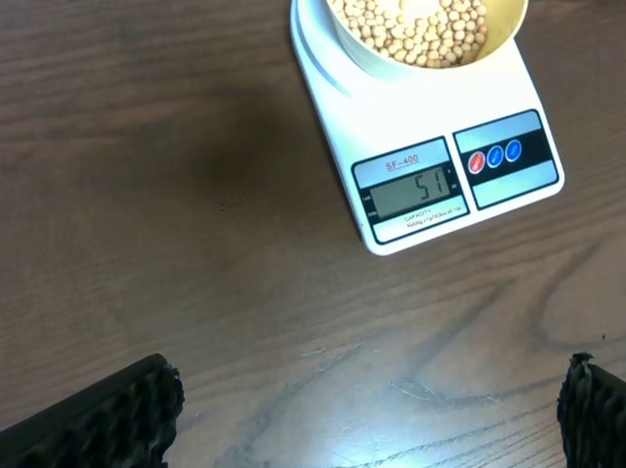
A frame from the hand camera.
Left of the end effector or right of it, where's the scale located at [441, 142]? right
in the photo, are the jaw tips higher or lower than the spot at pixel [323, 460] higher
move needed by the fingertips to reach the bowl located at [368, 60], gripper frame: left by 4 millimetres, up by 56 millimetres, forward by 184 millimetres
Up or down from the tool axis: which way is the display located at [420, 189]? down
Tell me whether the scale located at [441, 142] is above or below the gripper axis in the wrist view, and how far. up by 4 millimetres
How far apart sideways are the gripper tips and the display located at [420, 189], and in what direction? right by 29 millimetres
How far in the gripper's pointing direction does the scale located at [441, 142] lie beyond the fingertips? 211 millimetres
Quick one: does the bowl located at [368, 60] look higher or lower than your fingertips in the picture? higher
